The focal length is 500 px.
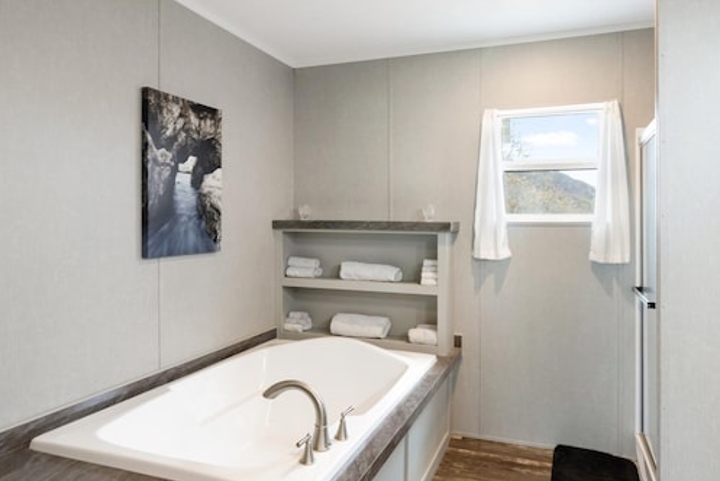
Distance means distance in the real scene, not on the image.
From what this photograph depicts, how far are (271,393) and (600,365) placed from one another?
2196 millimetres

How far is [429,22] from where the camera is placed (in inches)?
114

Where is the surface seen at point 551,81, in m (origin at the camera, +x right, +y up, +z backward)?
(1.17, 0.97, -3.08)

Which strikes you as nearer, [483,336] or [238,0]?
[238,0]

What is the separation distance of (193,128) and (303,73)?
1.31m

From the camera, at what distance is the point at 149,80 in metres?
2.42

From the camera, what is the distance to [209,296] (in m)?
2.82

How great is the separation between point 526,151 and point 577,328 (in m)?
1.15

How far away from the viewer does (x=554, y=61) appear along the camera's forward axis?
10.1ft

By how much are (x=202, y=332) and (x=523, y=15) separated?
8.18ft

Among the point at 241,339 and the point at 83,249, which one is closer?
the point at 83,249

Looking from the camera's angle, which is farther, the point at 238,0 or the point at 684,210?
the point at 238,0

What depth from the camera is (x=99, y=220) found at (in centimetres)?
215

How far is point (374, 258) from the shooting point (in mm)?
3520

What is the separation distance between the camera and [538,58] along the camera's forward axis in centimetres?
311

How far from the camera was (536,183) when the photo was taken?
10.4 feet

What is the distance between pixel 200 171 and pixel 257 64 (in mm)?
969

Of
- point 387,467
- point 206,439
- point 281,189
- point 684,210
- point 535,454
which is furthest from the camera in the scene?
point 281,189

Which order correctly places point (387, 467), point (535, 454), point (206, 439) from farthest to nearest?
point (535, 454) → point (206, 439) → point (387, 467)

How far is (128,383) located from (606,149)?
2.82 m

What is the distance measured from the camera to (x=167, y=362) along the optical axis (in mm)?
2514

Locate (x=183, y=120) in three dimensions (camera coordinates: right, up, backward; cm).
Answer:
(-90, 61, -259)

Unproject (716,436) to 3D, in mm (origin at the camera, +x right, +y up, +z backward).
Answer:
(1131, -623, -1538)
